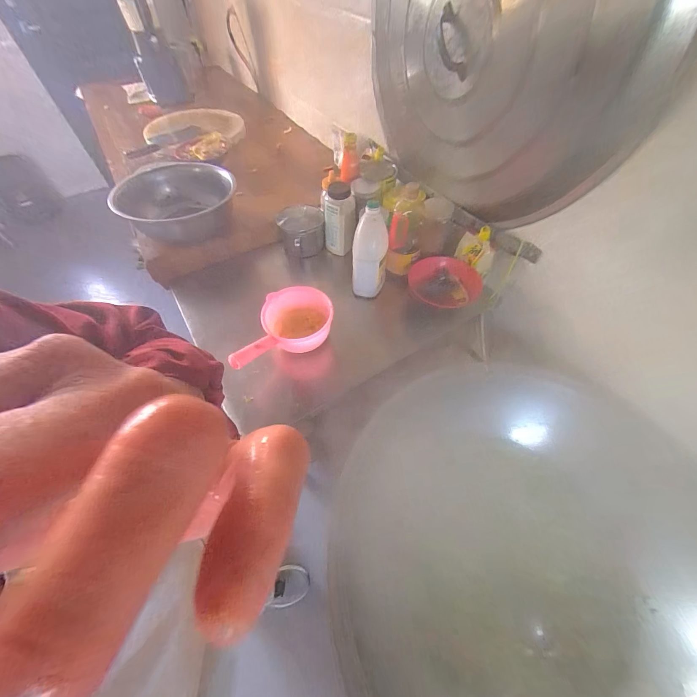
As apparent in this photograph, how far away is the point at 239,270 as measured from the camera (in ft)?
3.491

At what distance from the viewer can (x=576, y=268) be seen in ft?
2.331

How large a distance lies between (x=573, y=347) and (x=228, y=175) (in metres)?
1.149

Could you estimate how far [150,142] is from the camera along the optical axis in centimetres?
124.0

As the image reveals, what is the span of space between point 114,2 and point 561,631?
8.999 feet

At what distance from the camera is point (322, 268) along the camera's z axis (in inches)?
39.06

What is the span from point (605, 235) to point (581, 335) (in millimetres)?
285

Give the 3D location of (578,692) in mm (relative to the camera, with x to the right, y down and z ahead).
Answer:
(411, 617, 543)

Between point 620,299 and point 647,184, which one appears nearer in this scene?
point 647,184

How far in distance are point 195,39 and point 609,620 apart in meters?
3.117

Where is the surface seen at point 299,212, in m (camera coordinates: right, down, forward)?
(-0.152, -0.420, 0.938)

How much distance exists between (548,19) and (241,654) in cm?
154.2

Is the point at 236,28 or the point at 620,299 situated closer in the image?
the point at 620,299

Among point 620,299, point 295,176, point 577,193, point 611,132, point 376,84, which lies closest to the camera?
point 611,132

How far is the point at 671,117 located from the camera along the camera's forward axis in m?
0.463

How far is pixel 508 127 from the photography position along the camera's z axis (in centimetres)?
61.6

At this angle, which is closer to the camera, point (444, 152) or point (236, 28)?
point (444, 152)

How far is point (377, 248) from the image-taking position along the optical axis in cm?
76.3

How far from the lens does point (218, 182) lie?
976 mm

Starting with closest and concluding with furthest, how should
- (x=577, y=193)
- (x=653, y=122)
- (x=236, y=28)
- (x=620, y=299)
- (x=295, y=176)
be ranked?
1. (x=653, y=122)
2. (x=577, y=193)
3. (x=620, y=299)
4. (x=295, y=176)
5. (x=236, y=28)

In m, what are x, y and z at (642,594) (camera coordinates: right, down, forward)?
(0.619, 0.518, 0.638)

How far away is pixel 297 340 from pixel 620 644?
0.885 m

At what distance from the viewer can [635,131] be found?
0.502 meters
